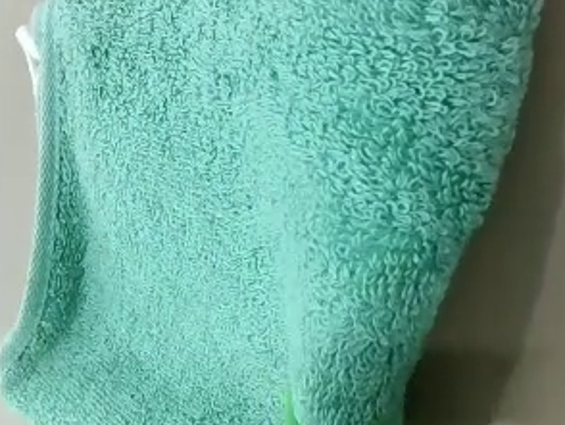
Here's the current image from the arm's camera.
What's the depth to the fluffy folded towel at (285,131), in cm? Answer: 13.2 centimetres
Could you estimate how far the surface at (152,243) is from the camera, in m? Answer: 0.180 metres
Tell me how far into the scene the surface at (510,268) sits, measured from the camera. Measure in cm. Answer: 13.6 centimetres
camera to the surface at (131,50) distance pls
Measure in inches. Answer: 7.0 inches
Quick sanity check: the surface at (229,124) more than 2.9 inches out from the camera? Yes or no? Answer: yes
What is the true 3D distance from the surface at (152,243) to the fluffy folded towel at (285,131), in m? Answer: 0.063 metres
